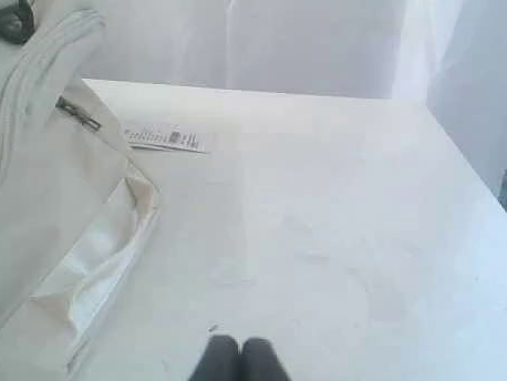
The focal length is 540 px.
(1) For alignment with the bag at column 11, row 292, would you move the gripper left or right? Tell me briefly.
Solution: For alignment with the bag at column 11, row 292, the direction of travel is left.
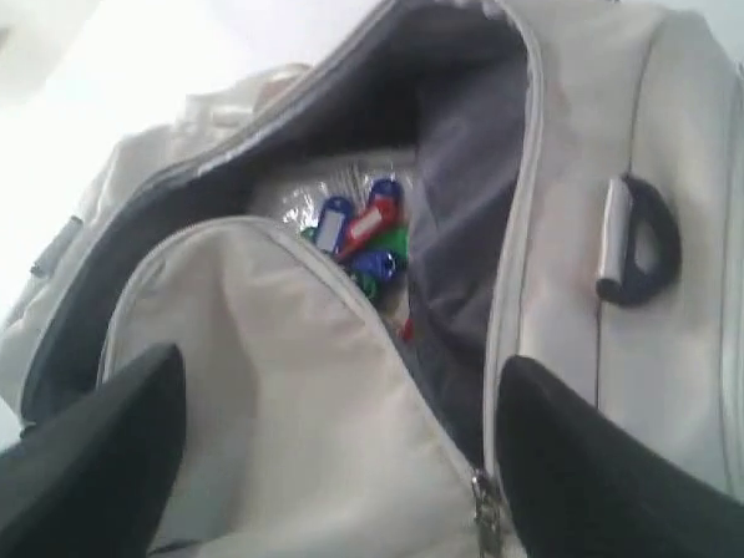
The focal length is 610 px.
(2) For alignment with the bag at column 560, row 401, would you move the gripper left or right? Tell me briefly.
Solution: For alignment with the bag at column 560, row 401, the direction of travel is right.
